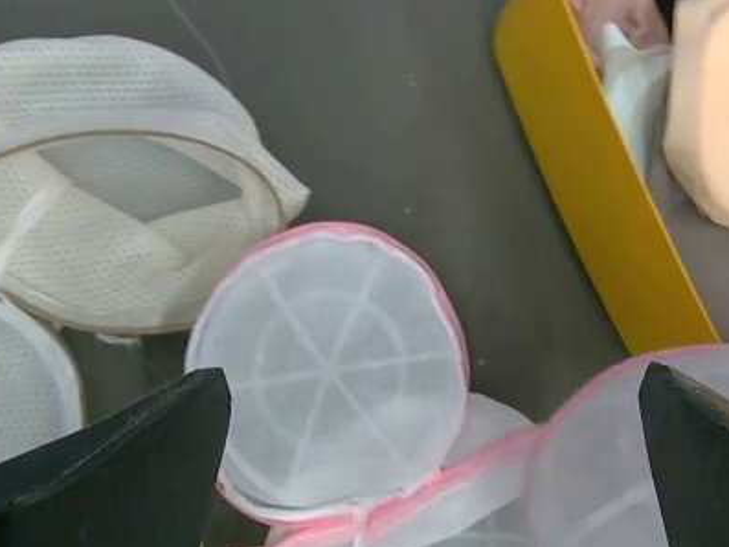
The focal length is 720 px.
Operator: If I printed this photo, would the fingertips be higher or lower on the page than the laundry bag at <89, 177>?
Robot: lower
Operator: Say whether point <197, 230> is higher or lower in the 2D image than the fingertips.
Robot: higher
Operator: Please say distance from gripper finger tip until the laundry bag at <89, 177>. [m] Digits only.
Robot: 0.31
